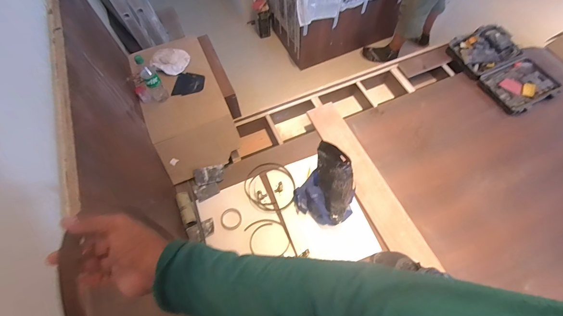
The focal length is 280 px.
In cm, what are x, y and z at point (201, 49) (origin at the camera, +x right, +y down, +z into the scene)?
(-38.3, -52.1, 133.4)

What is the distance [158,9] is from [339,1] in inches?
49.83

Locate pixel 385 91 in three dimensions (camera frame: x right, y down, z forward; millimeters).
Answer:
(608, -392, 1629)

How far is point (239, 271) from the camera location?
0.276 metres

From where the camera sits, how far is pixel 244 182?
1.219 meters

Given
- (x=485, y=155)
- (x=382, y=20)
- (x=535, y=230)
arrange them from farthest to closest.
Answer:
(x=382, y=20)
(x=485, y=155)
(x=535, y=230)

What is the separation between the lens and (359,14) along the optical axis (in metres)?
1.737

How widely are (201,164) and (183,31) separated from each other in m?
1.314

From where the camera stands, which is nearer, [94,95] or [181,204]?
[94,95]

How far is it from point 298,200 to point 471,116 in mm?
979

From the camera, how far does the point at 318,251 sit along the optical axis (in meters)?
1.119

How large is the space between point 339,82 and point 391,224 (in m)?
0.798

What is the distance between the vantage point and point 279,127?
1542mm

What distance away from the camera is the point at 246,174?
1308 millimetres

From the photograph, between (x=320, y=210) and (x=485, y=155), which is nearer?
(x=320, y=210)

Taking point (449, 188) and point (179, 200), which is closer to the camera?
point (179, 200)

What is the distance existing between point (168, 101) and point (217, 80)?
23.5 centimetres

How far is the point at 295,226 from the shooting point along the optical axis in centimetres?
115.8

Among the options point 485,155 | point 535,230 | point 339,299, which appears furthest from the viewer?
point 485,155

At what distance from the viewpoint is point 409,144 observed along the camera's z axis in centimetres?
140.5

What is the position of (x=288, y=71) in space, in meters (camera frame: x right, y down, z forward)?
(0.055, -0.645, 2.070)

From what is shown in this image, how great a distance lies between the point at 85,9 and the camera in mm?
1012

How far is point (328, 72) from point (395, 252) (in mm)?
1410
